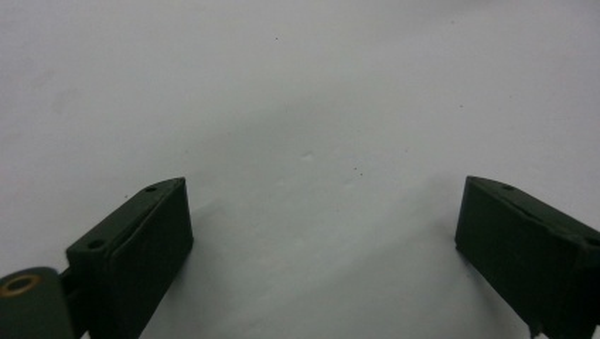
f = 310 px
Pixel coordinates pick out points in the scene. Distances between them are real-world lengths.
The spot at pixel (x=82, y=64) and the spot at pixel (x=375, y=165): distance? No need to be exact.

I get 14 cm.

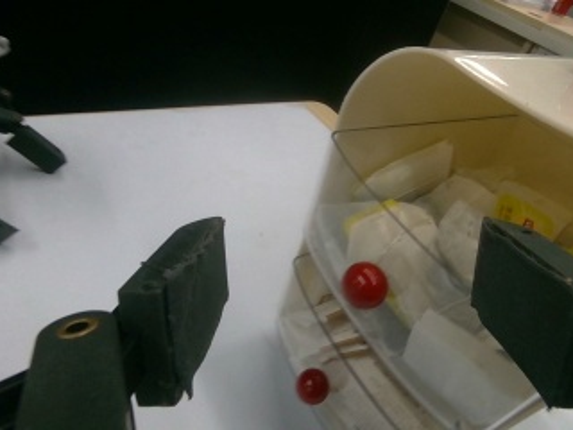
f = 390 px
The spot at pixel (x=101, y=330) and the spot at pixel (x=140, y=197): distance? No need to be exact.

I get 31 cm.

